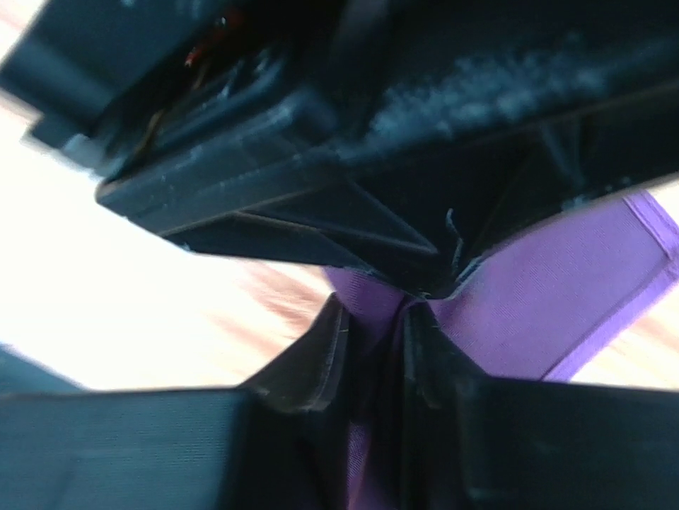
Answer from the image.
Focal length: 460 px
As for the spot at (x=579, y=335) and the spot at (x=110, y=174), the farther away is the spot at (x=579, y=335).
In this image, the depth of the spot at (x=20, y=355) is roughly 6 in.
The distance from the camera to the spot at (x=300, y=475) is 2 in.
